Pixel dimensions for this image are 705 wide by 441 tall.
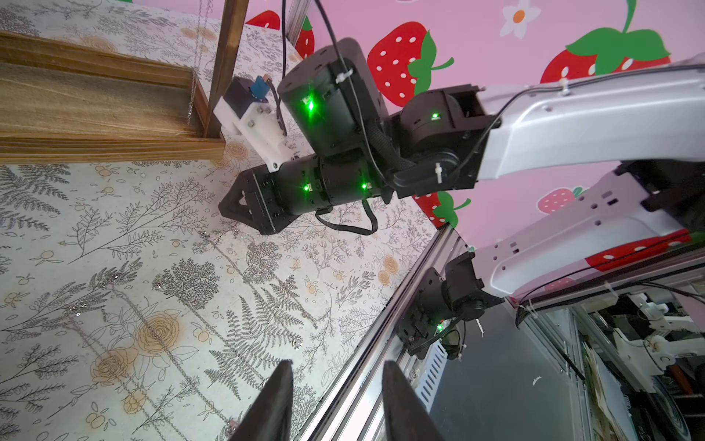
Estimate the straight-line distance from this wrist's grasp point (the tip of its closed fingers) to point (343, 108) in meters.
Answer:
0.15

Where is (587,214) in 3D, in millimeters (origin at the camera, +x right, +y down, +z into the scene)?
(264, -14, 267)

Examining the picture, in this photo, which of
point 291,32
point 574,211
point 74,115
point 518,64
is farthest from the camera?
point 291,32

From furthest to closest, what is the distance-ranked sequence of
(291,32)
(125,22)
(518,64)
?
(291,32) → (518,64) → (125,22)

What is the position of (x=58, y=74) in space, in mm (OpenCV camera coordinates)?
(-378, -192, 326)

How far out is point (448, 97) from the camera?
199 mm

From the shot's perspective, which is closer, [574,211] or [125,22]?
[574,211]

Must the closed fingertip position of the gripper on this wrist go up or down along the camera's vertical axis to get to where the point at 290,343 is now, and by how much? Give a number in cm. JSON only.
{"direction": "down", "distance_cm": 9.0}

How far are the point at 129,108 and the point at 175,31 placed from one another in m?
0.23

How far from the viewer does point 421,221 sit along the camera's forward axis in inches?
24.90

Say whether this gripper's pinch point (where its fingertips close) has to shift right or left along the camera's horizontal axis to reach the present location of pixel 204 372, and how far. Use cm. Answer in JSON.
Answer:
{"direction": "left", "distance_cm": 14.9}

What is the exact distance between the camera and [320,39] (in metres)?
0.72

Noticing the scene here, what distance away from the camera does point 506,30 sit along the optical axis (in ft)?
1.62

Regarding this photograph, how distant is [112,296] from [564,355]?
99.1 centimetres

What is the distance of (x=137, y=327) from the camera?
0.25m

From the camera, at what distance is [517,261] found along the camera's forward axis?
0.32 meters

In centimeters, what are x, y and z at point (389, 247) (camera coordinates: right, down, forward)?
(9.5, 3.6, 51.3)

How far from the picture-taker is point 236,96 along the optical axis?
9.51 inches

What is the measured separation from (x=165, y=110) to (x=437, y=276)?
57.7cm

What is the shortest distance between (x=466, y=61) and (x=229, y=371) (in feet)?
2.28

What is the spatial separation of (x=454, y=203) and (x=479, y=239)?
0.395ft

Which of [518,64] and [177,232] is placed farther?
[518,64]

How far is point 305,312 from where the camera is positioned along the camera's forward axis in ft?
1.15

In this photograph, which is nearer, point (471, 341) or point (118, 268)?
point (118, 268)

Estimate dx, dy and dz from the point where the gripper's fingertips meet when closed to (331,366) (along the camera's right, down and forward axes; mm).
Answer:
(-17, 126, 241)

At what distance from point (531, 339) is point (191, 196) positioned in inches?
31.80

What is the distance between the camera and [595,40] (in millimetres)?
434
